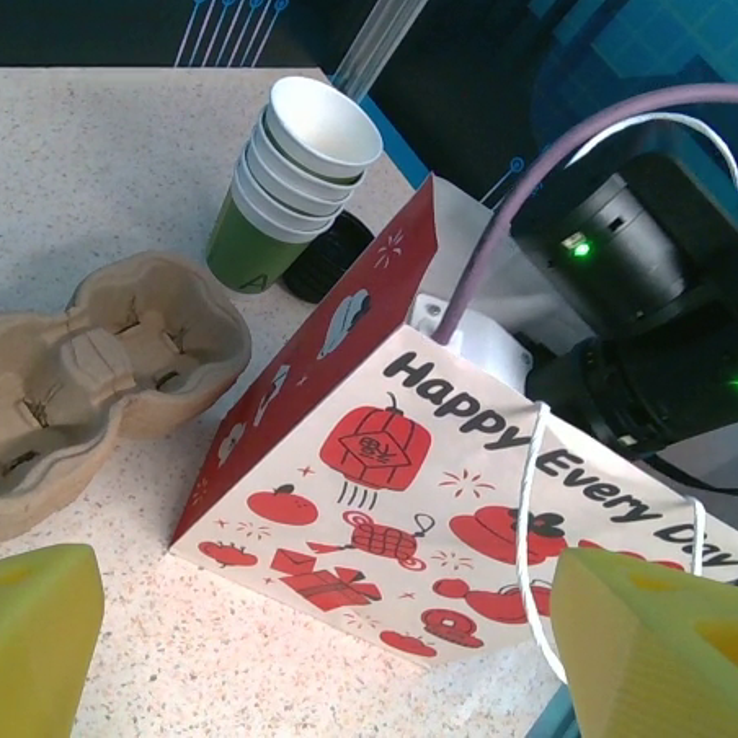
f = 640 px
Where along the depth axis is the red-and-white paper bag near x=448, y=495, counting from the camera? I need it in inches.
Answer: 11.8 in
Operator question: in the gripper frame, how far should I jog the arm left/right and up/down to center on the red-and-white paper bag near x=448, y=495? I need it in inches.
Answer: 2.3 in to the right and 5.0 in down
